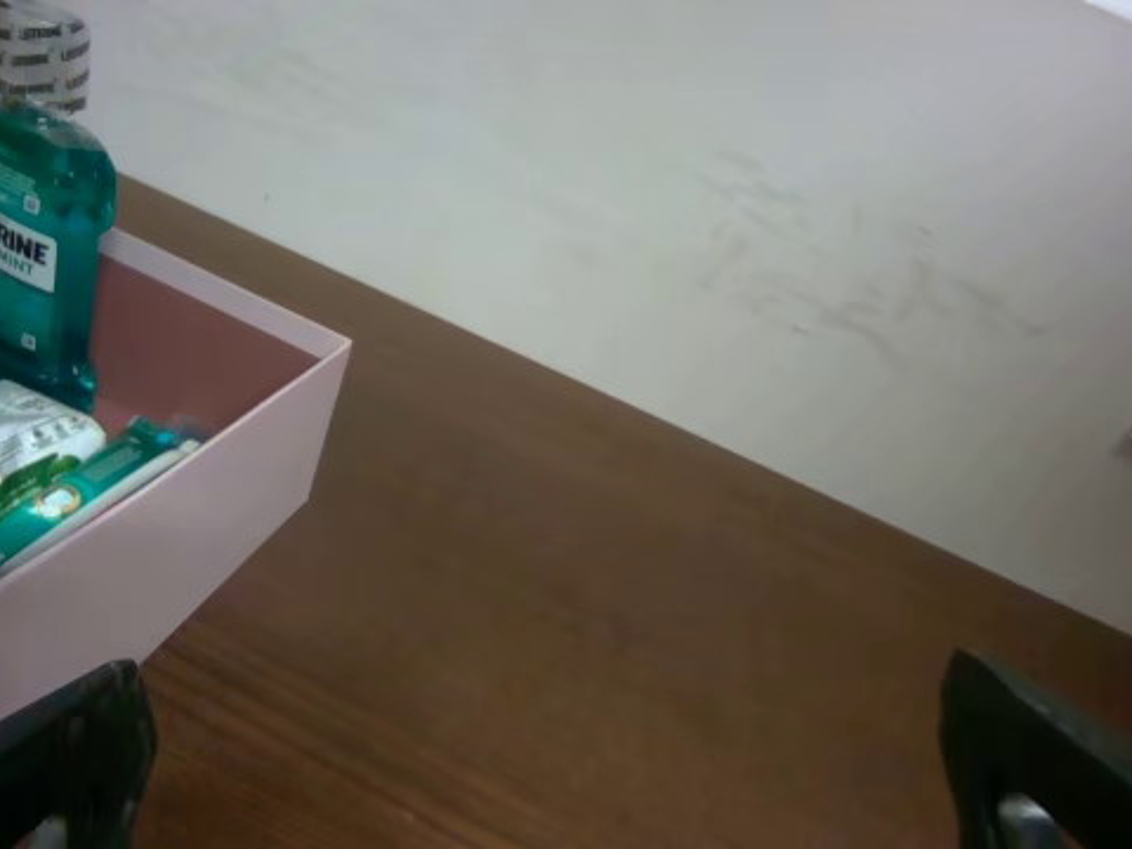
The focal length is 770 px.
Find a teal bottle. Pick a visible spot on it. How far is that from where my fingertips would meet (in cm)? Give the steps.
Where the fingertips would meet: pixel (517, 703), depth ≈ 9.5 cm
Teal bottle: pixel (36, 163), depth ≈ 29.5 cm
Forward = object depth - fingertip depth = 29.5 - 9.5 = 20.0 cm
Right of the fingertips ≈ -18.7 cm
Down from the fingertips ≈ -13.5 cm
Total distance = √(forward² + right² + down²) = √(20.0² + (-18.7)² + (-13.5)²) = 30.5 cm
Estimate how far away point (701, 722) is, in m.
0.351
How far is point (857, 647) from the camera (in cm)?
45.4
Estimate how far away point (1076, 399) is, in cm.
55.2
